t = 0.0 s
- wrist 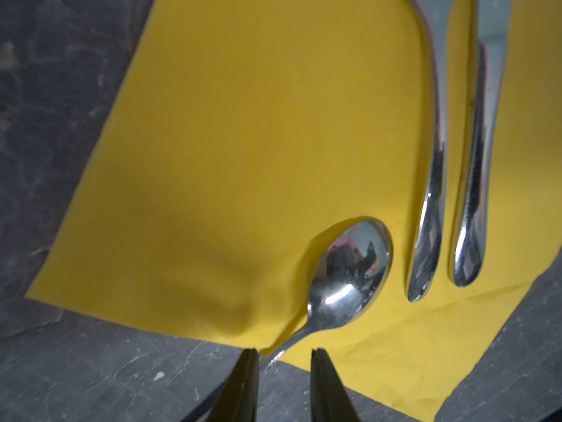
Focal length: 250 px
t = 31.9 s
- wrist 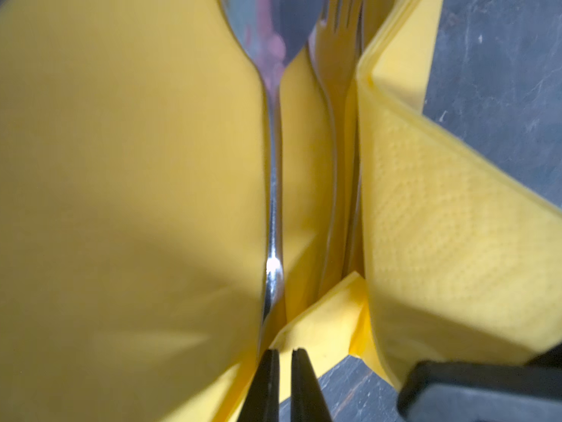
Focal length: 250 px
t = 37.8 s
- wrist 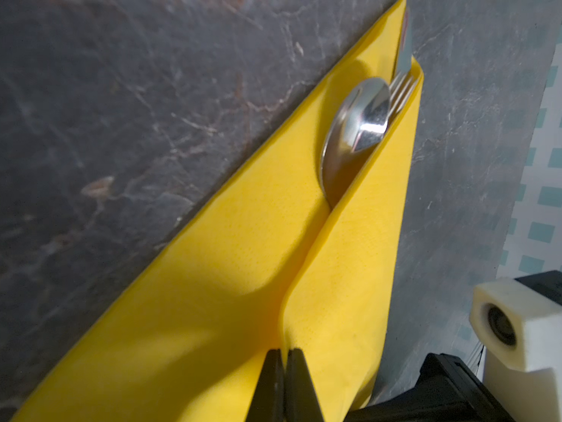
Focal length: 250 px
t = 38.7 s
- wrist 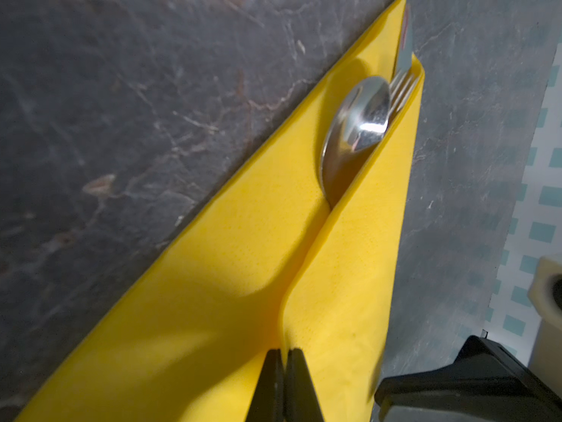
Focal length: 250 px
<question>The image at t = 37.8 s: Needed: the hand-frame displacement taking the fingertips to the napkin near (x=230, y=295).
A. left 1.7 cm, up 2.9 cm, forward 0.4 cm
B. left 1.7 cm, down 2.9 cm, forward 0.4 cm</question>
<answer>A</answer>
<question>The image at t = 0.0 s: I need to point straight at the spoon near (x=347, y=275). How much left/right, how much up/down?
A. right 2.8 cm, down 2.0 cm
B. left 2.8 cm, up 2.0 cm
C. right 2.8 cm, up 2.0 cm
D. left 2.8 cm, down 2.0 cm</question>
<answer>C</answer>
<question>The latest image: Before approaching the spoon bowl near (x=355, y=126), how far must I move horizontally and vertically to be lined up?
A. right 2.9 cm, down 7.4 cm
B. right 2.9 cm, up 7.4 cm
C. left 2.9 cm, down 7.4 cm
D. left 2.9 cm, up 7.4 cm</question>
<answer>B</answer>
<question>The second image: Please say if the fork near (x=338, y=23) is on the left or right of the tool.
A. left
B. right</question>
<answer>B</answer>
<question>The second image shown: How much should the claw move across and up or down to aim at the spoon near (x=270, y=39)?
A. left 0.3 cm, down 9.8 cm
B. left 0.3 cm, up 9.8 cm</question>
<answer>B</answer>
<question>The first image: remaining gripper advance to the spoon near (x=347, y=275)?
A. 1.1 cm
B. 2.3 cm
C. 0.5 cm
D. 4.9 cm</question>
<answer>B</answer>
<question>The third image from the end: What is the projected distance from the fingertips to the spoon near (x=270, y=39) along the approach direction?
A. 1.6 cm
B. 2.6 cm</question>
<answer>B</answer>
